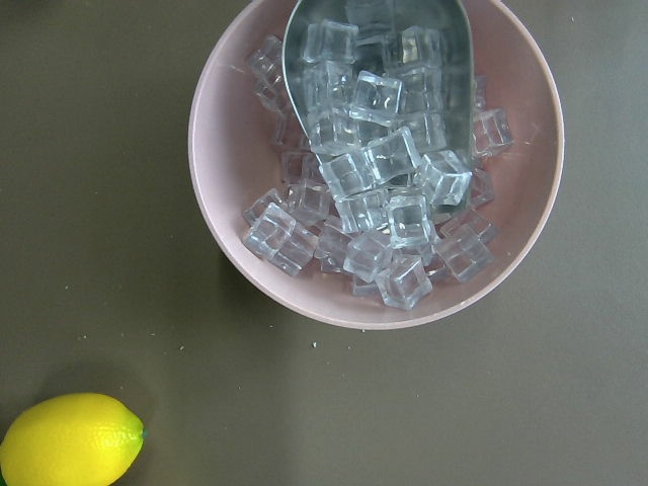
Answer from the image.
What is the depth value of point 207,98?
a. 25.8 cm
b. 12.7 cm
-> a
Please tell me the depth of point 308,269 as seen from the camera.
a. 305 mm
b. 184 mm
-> a
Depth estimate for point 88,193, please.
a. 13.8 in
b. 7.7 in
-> a
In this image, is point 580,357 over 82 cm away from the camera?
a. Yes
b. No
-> b
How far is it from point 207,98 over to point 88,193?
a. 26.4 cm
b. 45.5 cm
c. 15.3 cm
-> c
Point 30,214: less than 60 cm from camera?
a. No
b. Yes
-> b
